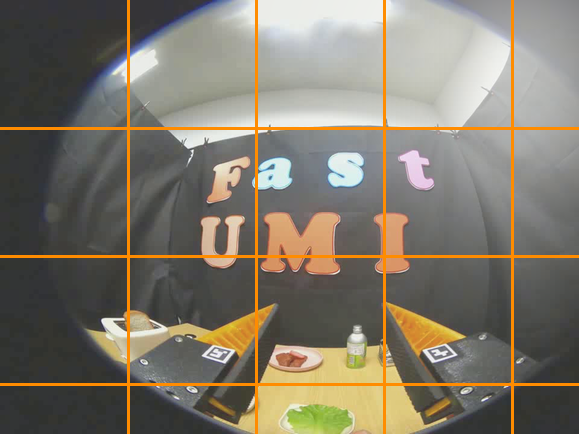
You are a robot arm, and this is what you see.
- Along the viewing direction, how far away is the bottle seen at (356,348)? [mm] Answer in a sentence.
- The depth of the bottle seen at (356,348) is 430 mm.
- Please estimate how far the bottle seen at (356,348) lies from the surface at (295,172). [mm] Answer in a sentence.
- Measured in 3D, the distance from the bottle seen at (356,348) to the surface at (295,172) is 1022 mm.
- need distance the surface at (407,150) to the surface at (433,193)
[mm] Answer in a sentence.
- The estimated distance from the surface at (433,193) to the surface at (407,150) is 386 mm.
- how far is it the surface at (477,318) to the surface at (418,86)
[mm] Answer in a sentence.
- A straight line from the surface at (477,318) to the surface at (418,86) would be 2771 mm long.
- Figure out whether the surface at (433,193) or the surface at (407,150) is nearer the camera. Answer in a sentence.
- Weighing the surface at (407,150) against the surface at (433,193) for camera distance, the nearer is the surface at (433,193).
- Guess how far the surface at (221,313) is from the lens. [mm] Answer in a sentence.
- Measured from the camera, the surface at (221,313) is 931 mm away.
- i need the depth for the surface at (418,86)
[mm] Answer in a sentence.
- The distance between the lens and the surface at (418,86) is 1526 mm.
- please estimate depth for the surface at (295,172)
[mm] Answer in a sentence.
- The distance between the lens and the surface at (295,172) is 1123 mm.
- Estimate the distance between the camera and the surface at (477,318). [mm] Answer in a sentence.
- The estimated depth of the surface at (477,318) from the camera is 484 mm.
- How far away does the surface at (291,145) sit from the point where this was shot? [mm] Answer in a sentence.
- The camera depth at the surface at (291,145) is 1240 mm.
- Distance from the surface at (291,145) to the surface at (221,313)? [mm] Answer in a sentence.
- The segment joining the surface at (221,313) and the surface at (291,145) has a length of 1243 mm.
